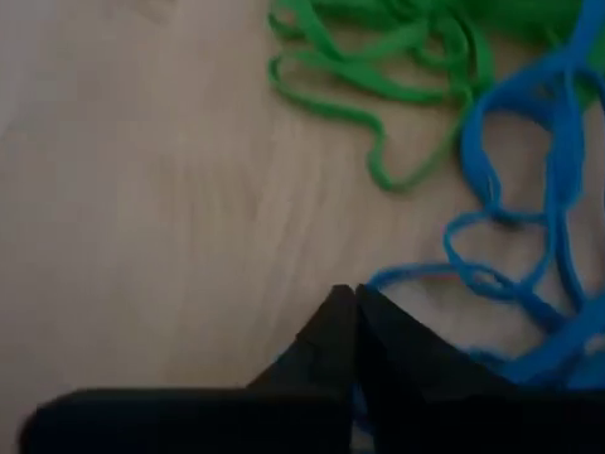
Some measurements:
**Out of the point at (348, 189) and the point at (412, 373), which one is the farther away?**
The farther one is the point at (348, 189).

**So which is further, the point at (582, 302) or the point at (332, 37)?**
The point at (332, 37) lies farther out.

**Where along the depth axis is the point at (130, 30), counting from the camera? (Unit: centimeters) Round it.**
Depth: 14 centimetres.

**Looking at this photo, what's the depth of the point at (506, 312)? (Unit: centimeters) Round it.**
11 centimetres, roughly.

